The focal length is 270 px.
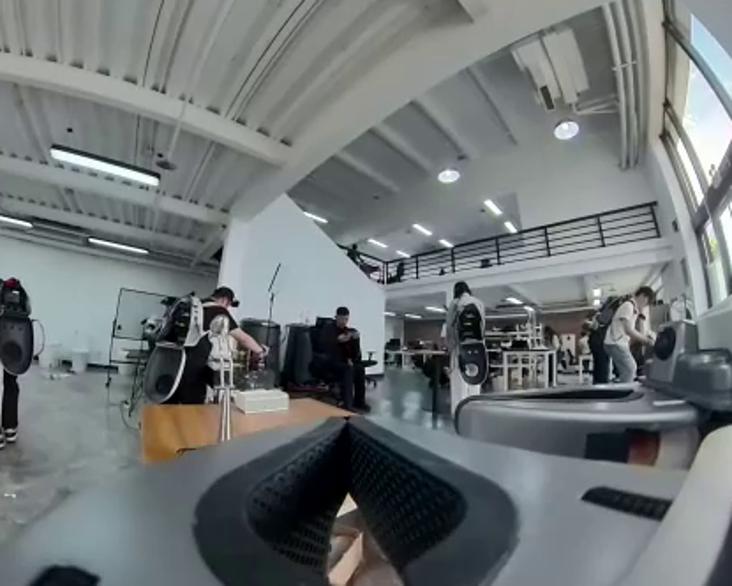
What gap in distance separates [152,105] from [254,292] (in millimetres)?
2995

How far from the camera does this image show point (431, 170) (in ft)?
27.508

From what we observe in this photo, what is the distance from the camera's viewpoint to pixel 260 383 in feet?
6.793

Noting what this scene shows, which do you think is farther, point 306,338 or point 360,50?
point 306,338

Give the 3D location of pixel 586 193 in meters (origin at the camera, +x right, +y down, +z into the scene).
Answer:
(5.652, -2.495, 5.561)

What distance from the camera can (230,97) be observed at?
68.10 inches

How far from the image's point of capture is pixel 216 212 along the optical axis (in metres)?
3.684

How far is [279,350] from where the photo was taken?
3910 millimetres

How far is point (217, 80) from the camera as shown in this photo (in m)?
1.551

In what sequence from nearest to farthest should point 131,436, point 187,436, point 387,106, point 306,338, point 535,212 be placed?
point 187,436, point 387,106, point 131,436, point 306,338, point 535,212

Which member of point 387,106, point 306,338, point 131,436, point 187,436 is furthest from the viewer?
point 306,338

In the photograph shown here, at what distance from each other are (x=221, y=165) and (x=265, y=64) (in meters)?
1.527

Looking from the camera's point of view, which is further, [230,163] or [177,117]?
[230,163]

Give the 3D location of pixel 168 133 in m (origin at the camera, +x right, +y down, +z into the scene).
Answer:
(-1.939, -1.602, 1.999)

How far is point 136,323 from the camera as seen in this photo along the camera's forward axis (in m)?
3.949

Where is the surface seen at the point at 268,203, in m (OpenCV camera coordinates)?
(-1.186, -1.104, 3.050)

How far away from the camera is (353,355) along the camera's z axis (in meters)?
3.681

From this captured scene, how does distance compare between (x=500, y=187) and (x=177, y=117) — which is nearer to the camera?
(x=177, y=117)

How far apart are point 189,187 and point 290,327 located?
2674 mm

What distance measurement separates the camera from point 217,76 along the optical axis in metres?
1.517

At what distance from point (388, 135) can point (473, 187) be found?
10.103ft

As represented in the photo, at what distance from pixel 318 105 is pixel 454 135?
622.9cm

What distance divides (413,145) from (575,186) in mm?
4640
